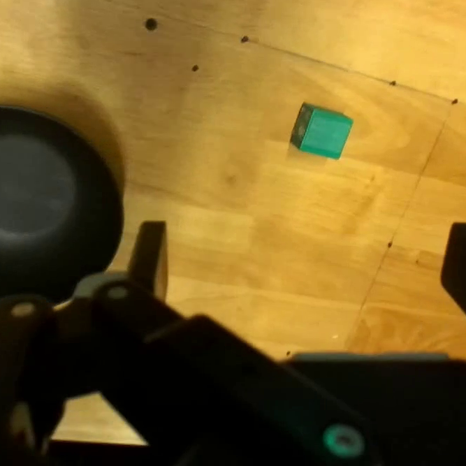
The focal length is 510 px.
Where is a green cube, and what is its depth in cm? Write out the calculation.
Position in the image: (328, 133)
Edges: (295, 124), (346, 139)
Size in pixels = √((346 − 295)² + (139 − 124)²) = 53 px
Physical size ≈ 4.7 cm
Distance from the camera = focal length × physical size ÷ size in pixels = 510 × 4.7 ÷ 53 = 45.2 cm
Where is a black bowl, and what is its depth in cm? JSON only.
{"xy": [17, 190], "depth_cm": 43.0}
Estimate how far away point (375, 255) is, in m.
0.508
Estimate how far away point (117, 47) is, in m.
0.403
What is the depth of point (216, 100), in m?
0.429
